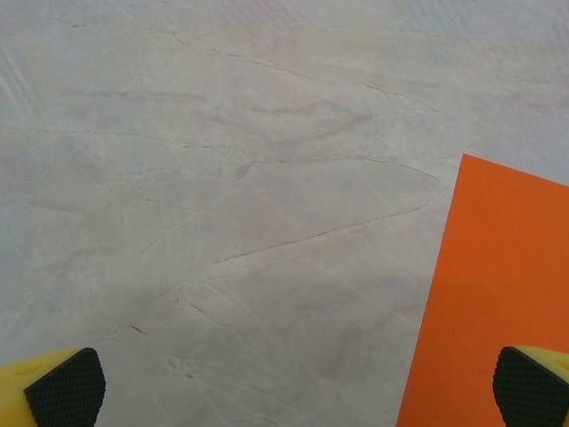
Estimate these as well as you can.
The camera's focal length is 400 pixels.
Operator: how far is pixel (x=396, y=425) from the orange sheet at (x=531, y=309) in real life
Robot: 3.0 in
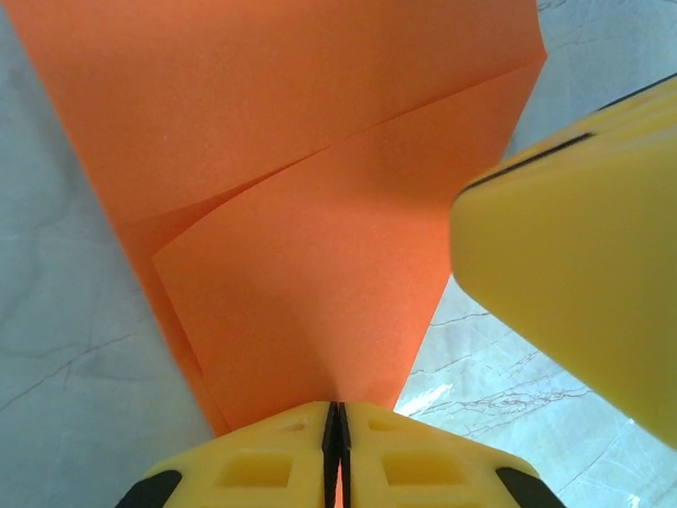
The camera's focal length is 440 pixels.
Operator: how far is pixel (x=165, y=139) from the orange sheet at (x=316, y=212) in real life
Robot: 1.1 in
